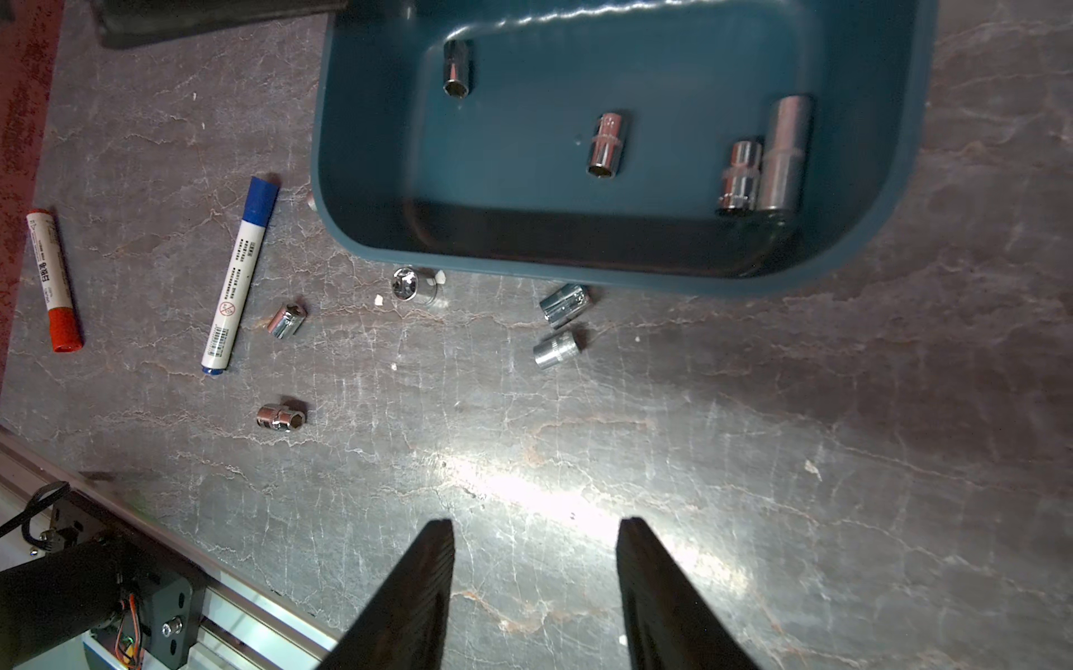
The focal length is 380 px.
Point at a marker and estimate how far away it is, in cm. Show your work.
Position in the image: (262, 191)
Endpoints: (212, 375), (265, 181)
Apparent size = √((265 − 212)² + (375 − 181)²) = 201 px
Actual size ≈ 14.4 cm
Depth = focal length × actual size / apparent size = 380 × 14.4 / 201 = 27.2 cm
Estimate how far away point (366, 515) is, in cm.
25.3
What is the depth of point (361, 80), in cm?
20.7
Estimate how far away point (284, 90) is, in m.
0.29
